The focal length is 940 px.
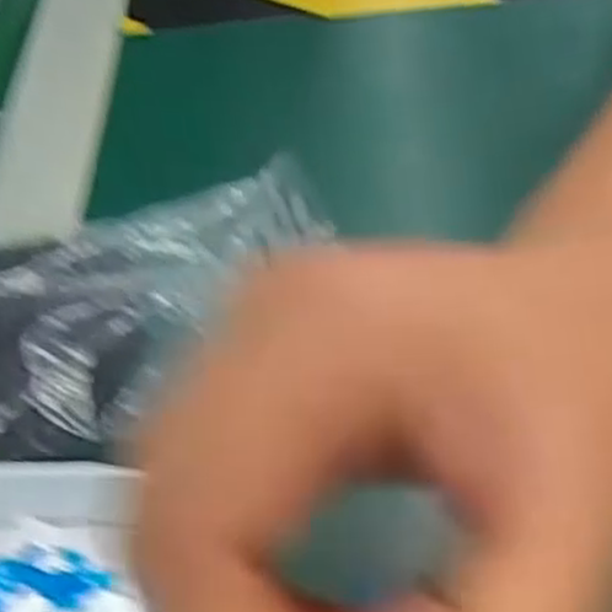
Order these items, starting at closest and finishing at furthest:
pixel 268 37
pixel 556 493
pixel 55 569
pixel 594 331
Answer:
pixel 556 493, pixel 594 331, pixel 55 569, pixel 268 37

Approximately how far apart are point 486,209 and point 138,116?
198mm

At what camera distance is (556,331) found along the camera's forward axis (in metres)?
0.159

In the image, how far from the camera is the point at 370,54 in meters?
0.447

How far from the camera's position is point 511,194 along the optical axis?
0.530 metres

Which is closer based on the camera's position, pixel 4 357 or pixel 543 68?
pixel 4 357

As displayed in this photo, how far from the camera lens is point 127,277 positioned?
0.308m

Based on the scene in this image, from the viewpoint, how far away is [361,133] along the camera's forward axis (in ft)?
1.621

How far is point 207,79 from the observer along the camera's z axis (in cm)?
46.6

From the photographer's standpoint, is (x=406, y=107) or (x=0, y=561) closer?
(x=0, y=561)

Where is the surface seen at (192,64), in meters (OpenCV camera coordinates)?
(-0.054, -0.115, 0.458)

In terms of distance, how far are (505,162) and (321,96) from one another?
11.1 cm

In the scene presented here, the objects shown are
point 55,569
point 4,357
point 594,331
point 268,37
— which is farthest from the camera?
point 268,37

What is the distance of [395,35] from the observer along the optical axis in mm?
436

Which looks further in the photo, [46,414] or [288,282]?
[46,414]

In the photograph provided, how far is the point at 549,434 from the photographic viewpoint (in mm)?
139

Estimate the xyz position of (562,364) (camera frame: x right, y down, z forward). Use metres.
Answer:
(0.042, 0.010, 0.152)

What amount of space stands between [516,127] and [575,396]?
369mm

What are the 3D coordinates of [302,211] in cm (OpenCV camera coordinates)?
(-0.1, -3.3, 33.6)

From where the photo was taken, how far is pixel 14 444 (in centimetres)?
26.9

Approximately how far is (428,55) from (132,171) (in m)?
0.174

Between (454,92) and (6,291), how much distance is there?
26.0cm

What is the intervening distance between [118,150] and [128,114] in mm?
27
